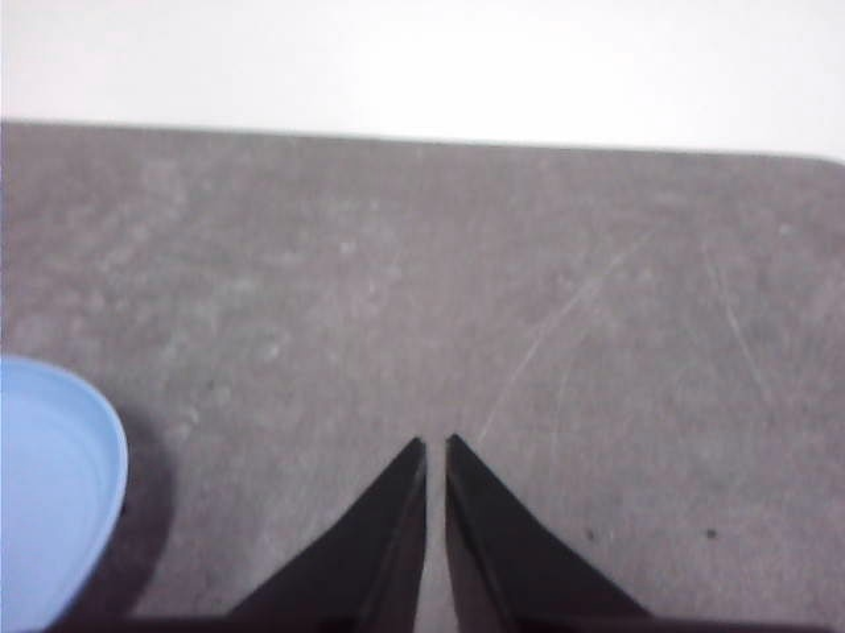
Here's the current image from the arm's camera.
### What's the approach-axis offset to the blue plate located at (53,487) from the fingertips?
4.4 inches

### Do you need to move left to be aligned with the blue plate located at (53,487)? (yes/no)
Yes

